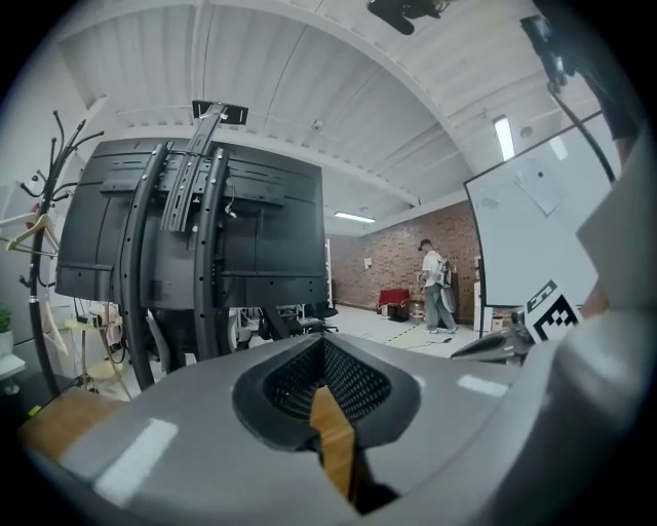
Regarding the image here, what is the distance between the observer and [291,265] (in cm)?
54.0

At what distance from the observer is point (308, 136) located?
1.576 m

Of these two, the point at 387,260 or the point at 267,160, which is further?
the point at 387,260

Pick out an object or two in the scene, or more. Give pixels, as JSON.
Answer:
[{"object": "person", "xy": [435, 287]}]

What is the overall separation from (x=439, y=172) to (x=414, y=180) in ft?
1.529

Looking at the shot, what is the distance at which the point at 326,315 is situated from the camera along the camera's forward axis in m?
2.426

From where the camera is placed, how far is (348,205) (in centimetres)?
328.5

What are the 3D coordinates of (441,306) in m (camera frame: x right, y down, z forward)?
(1.855, 0.722, 2.052)

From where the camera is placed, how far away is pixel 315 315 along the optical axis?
2426 mm

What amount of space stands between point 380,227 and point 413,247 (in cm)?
101.2

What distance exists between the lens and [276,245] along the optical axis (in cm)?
52.7

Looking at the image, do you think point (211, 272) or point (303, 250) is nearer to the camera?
point (211, 272)

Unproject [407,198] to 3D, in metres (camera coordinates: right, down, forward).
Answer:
(1.630, -1.231, 2.726)

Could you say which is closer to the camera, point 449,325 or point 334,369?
point 334,369

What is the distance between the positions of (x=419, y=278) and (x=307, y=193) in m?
3.179

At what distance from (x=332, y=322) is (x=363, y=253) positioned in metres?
2.104

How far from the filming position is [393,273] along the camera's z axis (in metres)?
3.480

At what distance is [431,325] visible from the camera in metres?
2.136
